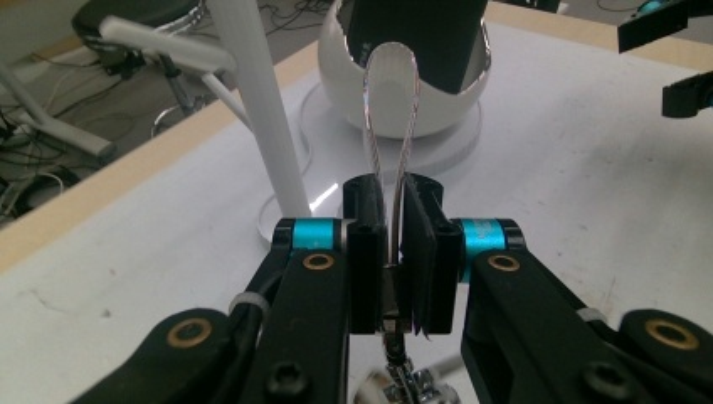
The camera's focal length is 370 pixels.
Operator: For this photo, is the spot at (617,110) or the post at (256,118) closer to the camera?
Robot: The closer one is the post at (256,118).
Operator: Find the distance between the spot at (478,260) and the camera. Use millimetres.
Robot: I'd say 75 millimeters.
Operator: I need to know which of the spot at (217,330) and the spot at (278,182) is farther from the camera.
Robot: The more distant is the spot at (278,182).
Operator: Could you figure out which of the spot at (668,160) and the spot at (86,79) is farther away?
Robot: The spot at (86,79) is farther.
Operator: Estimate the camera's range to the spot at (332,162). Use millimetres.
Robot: Roughly 294 millimeters.
